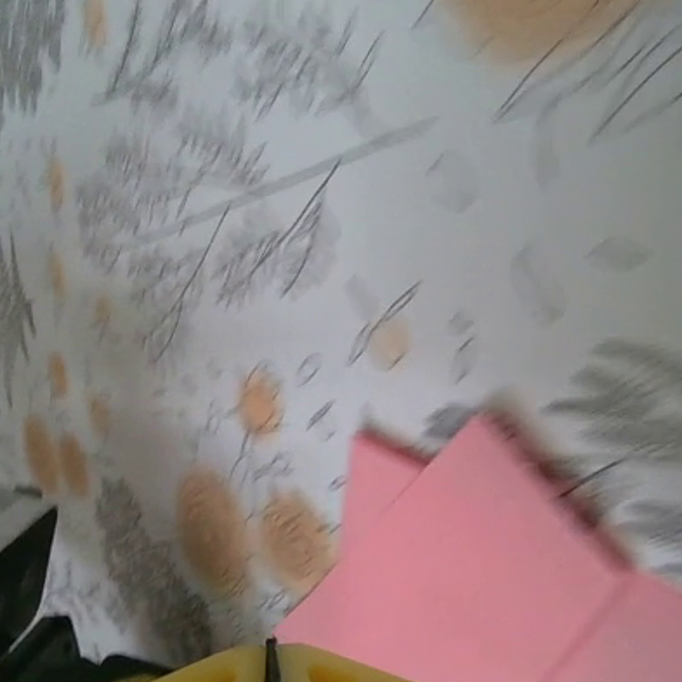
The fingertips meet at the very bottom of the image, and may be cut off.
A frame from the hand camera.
| forward gap from the gripper tips along the gripper's pointing direction to the sheet near (537, 590) | 28 mm. |
| the sheet near (537, 590) horizontal offset from tool tip | Right: 49 mm. |
